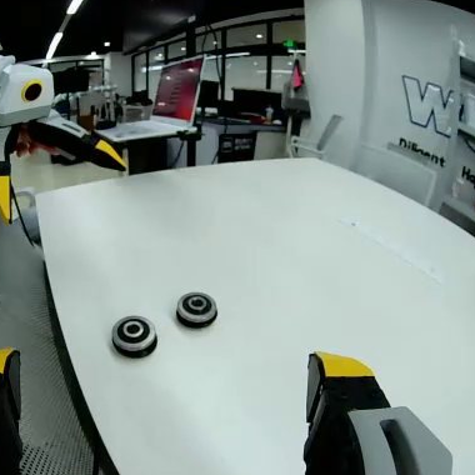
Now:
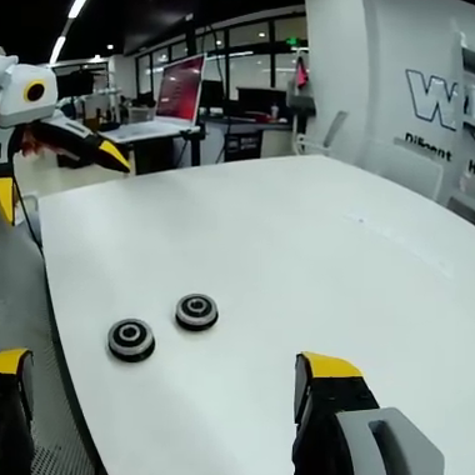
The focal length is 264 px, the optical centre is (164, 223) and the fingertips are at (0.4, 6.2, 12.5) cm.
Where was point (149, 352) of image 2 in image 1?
[151, 348]
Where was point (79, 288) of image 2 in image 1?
[79, 285]
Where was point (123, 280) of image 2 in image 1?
[119, 278]
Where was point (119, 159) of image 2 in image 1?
[115, 158]
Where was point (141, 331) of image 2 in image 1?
[144, 328]
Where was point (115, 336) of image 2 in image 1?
[119, 333]
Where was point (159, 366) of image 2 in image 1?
[161, 363]
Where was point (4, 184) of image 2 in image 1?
[1, 182]
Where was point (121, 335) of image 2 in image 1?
[125, 331]
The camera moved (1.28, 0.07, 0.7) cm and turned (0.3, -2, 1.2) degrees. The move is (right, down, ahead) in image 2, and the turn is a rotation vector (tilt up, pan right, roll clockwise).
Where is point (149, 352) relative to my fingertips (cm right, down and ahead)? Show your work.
Same point in image 1: (151, 348)
Lens distortion: too large to triangulate
Depth by eye ≈ 22.1 cm
Right of the camera ≈ -1.4 cm
Down from the camera ≈ 11.8 cm
Offset = (right, down, depth) − fingertips = (-1.4, 11.8, 22.1) − (0.4, 6.2, 12.5) = (-1.8, 5.6, 9.6) cm
Is that point where the fingertips would close? no
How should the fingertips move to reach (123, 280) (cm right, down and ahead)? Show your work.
Same point in image 1: (119, 278)
Lens distortion: small
With the camera's turn undone = (119, 278) rotated by (-0.3, 2, -1.2) degrees = (130, 280)
Disparity in x = 130 − 123 = 7 px, too small to triangulate
Depth by eye ≈ 32.6 cm
Right of the camera ≈ -5.2 cm
Down from the camera ≈ 7.2 cm
Offset = (right, down, depth) − fingertips = (-5.2, 7.2, 32.6) − (0.4, 6.2, 12.5) = (-5.6, 1.0, 20.1) cm
Is that point where the fingertips would close? no
